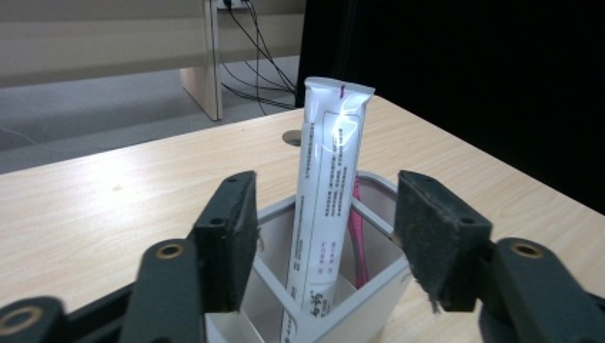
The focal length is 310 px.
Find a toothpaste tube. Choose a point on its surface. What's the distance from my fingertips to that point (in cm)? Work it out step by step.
Where the fingertips would meet: pixel (328, 192), depth ~ 11.4 cm
Toothpaste tube: pixel (337, 99), depth ~ 17.2 cm
Forward = object depth - fingertip depth = 17.2 - 11.4 = 5.8 cm
Right of the fingertips ~ 1.0 cm
Down from the fingertips ~ -4.8 cm
Straight-line distance = sqrt(forward**2 + right**2 + down**2) = sqrt(5.8**2 + 1.0**2 + (-4.8)**2) = 7.6 cm
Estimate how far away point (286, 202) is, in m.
0.20
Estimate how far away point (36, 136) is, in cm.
141.9
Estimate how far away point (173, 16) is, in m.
1.33
